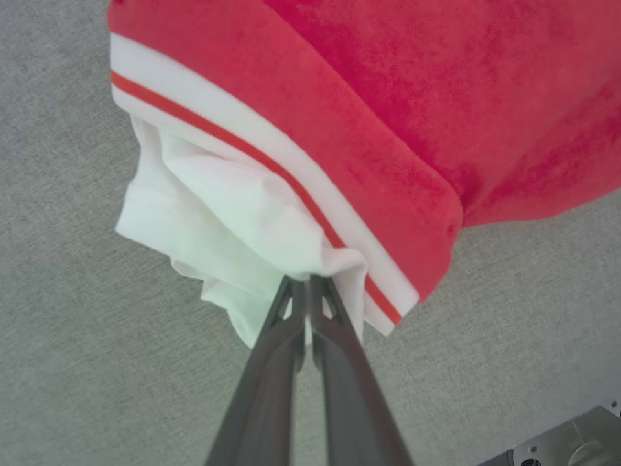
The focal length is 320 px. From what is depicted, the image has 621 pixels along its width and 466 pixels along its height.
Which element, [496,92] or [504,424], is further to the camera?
[504,424]

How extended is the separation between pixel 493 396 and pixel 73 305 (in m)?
0.210

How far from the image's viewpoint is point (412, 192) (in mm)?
124

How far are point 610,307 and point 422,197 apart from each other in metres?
0.113

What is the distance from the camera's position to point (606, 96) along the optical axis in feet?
0.419

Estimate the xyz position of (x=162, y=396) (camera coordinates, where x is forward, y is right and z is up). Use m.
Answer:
(0.160, -0.074, -0.082)

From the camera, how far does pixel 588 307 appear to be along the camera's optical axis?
146 mm

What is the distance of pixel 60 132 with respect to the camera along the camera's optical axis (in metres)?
0.137

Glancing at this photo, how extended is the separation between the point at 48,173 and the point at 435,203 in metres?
0.168

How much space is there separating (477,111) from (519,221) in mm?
52

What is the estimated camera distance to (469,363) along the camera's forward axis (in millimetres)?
153

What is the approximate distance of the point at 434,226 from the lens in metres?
0.125

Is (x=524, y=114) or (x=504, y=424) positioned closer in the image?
(x=524, y=114)

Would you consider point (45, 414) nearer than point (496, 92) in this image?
No

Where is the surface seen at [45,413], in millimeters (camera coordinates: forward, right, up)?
(158, -134, -92)

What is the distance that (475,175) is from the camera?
0.130 metres

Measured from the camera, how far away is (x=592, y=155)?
132 mm

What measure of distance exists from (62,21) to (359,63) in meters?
0.130

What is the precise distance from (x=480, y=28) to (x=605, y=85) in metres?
0.059

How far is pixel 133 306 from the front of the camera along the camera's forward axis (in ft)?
0.498

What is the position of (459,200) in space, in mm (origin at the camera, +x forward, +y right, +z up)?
(128, 61, 13)
